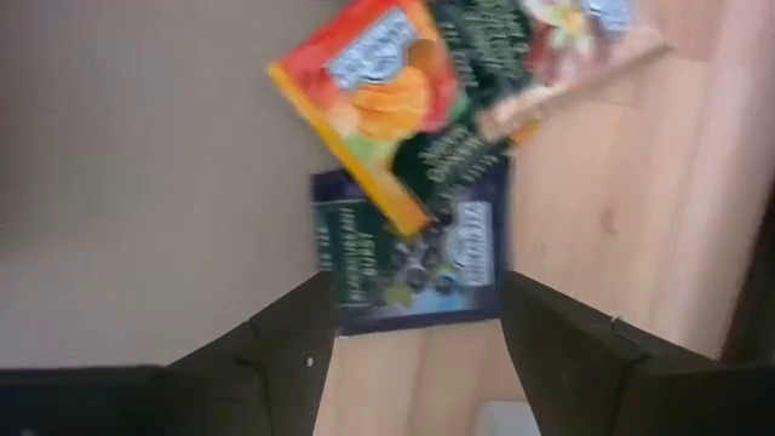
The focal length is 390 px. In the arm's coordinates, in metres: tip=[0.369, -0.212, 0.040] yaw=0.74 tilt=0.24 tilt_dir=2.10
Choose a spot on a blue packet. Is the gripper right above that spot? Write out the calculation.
Blue packet: pixel (412, 262)
Going straight down, the gripper lands at: (406, 256)
Gap right in the picture ≈ 0.002 m
Gap up in the picture ≈ -0.002 m
Picture right, in the arm's axes = (cos(yaw), sin(yaw)) = (cos(0.74), sin(0.74)) = (0.738, 0.674)
Picture up, in the arm's axes = (-sin(yaw), cos(yaw)) = (-0.674, 0.738)
Move = gap right × picture right + gap up × picture up = 0.002 × (0.738, 0.674) + (-0.002) × (-0.674, 0.738) = (0.003, 0.000) m
New position = tip + move = (0.369, -0.212) + (0.003, 0.000) = (0.372, -0.212) m
Length of the move = √(0.003² + 0.000²) = 0.003 m
Lined up (within 0.02 m)? 0.003 < 0.02, so yes
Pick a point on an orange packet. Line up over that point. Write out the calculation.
Orange packet: pixel (363, 92)
Going straight down, the gripper lands at: (406, 256)
Gap right in the picture ≈ -0.016 m
Gap up in the picture ≈ 0.059 m
Picture right, in the arm's axes = (cos(yaw), sin(yaw)) = (cos(0.74), sin(0.74)) = (0.738, 0.674)
Picture up, in the arm's axes = (-sin(yaw), cos(yaw)) = (-0.674, 0.738)
Move = gap right × picture right + gap up × picture up = -0.016 × (0.738, 0.674) + 0.059 × (-0.674, 0.738) = (-0.052, 0.033) m
New position = tip + move = (0.369, -0.212) + (-0.052, 0.033) = (0.317, -0.179) m
Length of the move = √((-0.052)² + 0.033²) = 0.062 m
Lined up before moving (within 0.02 m)? 0.062 ≥ 0.02, so no
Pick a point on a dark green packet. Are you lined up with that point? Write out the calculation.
Dark green packet: pixel (534, 50)
Going straight down, the gripper lands at: (406, 256)
Gap right in the picture ≈ 0.045 m
Gap up in the picture ≈ 0.076 m
Picture right, in the arm's axes = (cos(yaw), sin(yaw)) = (cos(0.74), sin(0.74)) = (0.738, 0.674)
Picture up, in the arm's axes = (-sin(yaw), cos(yaw)) = (-0.674, 0.738)
Move = gap right × picture right + gap up × picture up = 0.045 × (0.738, 0.674) + 0.076 × (-0.674, 0.738) = (-0.018, 0.086) m
New position = tip + move = (0.369, -0.212) + (-0.018, 0.086) = (0.351, -0.126) m
Length of the move = √((-0.018)² + 0.086²) = 0.088 m
Lined up (within 0.02 m)? 0.088 ≥ 0.02, so no
